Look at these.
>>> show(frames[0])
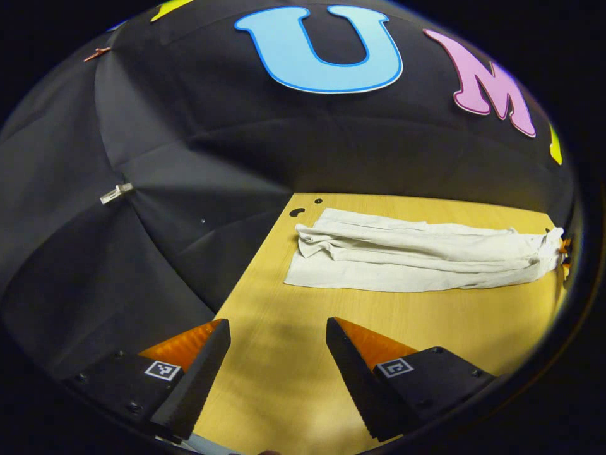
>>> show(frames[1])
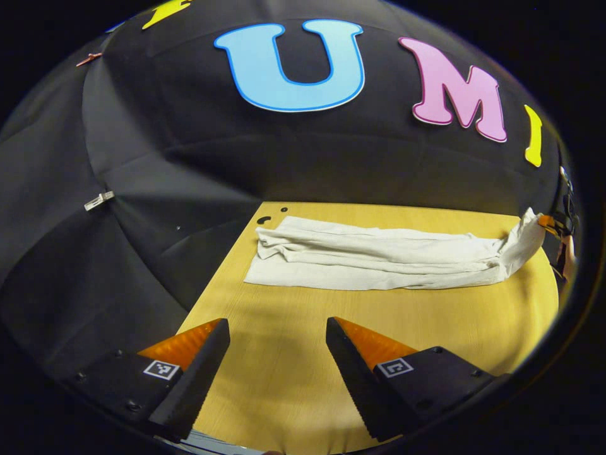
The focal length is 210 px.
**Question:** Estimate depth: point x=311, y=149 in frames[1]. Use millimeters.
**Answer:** 461 millimetres

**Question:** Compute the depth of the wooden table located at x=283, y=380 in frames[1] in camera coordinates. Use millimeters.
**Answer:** 209 millimetres

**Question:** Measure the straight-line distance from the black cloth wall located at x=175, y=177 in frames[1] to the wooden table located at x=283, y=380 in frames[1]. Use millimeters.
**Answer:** 651 millimetres

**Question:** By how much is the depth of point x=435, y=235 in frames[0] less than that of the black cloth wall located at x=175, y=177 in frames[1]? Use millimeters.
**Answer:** 146 millimetres

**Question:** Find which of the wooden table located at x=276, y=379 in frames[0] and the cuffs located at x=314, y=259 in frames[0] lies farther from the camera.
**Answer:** the cuffs

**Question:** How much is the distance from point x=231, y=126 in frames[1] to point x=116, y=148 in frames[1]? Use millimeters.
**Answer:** 393 millimetres

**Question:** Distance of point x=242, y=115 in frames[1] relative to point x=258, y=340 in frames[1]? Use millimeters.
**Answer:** 531 millimetres

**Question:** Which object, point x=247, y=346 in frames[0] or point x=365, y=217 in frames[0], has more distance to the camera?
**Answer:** point x=365, y=217 in frames[0]

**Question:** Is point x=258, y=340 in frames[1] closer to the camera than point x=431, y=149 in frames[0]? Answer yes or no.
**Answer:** yes

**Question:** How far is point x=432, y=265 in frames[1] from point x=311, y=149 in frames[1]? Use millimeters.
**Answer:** 421 millimetres

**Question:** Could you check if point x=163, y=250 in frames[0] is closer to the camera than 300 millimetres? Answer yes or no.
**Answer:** no

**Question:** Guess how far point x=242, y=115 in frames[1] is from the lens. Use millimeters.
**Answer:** 398 millimetres

